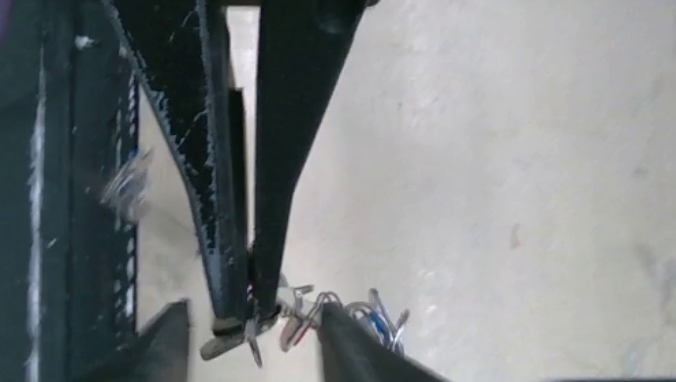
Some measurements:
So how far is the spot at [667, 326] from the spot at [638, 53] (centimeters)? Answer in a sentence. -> The spot at [667, 326] and the spot at [638, 53] are 20.6 centimeters apart.
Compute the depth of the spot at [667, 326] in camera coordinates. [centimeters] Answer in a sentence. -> Looking through the camera, the spot at [667, 326] is about 47.0 centimeters away.
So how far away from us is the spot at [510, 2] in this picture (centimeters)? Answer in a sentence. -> From the viewpoint of this photo, the spot at [510, 2] is 45.9 centimeters away.
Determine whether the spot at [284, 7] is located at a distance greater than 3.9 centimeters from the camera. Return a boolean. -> True
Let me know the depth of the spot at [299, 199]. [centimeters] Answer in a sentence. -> The spot at [299, 199] has a depth from the camera of 41.3 centimeters.
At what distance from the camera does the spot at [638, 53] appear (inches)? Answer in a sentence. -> In this image, the depth of the spot at [638, 53] is roughly 18.9 inches.
